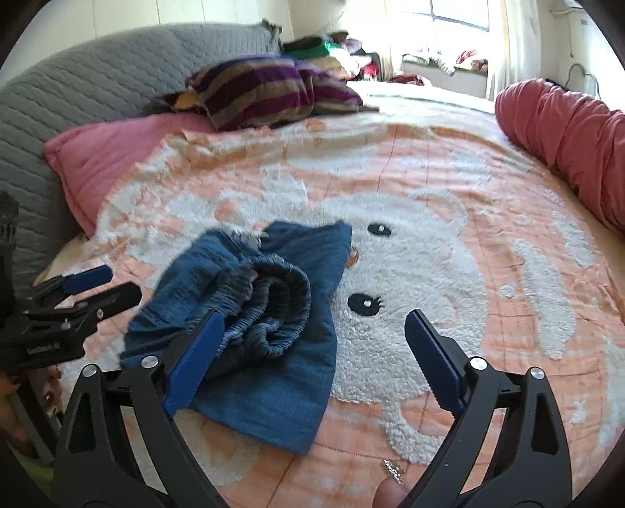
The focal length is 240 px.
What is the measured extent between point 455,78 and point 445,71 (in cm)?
14.7

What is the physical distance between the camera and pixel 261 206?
370 millimetres

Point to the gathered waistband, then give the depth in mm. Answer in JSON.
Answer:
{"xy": [279, 312], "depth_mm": 190}

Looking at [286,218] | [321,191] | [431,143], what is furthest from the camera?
[431,143]

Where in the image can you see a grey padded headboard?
(97, 90)

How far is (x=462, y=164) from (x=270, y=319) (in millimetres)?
475

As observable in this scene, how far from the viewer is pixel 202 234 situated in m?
0.27

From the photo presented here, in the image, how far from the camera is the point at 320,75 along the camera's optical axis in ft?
2.17

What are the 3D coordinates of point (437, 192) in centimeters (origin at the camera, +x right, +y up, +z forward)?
(20.4, 9.2, 34.5)

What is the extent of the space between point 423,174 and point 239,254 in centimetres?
34.5

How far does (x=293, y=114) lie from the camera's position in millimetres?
639

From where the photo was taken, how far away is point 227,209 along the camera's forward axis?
0.38m

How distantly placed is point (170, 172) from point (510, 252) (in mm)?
659

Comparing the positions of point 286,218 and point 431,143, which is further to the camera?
point 431,143

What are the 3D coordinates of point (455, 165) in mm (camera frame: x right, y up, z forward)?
(296, 173, 410)

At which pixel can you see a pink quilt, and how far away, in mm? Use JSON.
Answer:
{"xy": [113, 160], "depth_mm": 396}

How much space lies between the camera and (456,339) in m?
0.18

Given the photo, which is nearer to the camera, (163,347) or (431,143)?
(163,347)

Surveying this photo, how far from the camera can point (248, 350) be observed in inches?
6.25

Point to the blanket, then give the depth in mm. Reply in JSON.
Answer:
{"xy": [429, 242], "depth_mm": 271}

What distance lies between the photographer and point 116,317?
0.744 feet
